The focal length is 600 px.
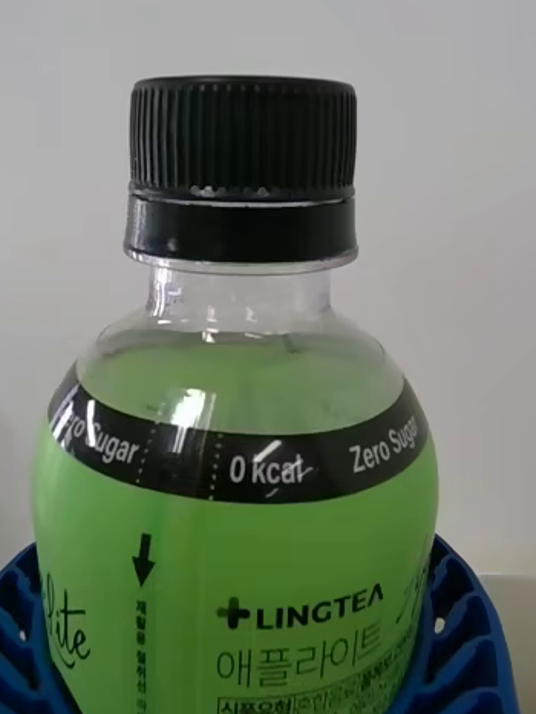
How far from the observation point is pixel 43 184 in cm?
45.3

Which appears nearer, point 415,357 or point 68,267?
point 415,357

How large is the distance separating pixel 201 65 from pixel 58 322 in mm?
257

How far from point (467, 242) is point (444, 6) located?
10.7cm

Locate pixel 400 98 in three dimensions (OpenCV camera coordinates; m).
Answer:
(0.064, -0.125, 0.288)

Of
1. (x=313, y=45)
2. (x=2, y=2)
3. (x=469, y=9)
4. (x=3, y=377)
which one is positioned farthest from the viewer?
(x=3, y=377)

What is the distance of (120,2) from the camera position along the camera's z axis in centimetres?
35.8

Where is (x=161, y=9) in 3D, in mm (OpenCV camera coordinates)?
(-63, -208, 345)

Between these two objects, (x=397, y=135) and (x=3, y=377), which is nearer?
(x=397, y=135)

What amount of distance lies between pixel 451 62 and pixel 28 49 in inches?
12.00

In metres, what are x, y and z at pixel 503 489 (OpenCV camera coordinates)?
(0.124, 0.070, 0.327)

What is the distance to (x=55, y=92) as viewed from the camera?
0.413m

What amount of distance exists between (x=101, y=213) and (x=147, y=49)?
0.393ft

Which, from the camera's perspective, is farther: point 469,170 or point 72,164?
point 72,164

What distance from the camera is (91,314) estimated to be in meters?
0.477

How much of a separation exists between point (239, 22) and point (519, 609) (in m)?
0.344

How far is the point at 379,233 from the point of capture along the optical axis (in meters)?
0.313

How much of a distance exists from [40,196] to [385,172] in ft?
0.949

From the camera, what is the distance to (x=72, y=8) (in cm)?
37.9

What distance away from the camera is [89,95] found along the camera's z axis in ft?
1.302

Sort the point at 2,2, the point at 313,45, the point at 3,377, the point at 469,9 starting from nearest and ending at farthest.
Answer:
the point at 469,9 → the point at 313,45 → the point at 2,2 → the point at 3,377

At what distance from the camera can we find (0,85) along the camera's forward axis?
1.440ft

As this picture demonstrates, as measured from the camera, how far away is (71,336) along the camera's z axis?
0.503 metres
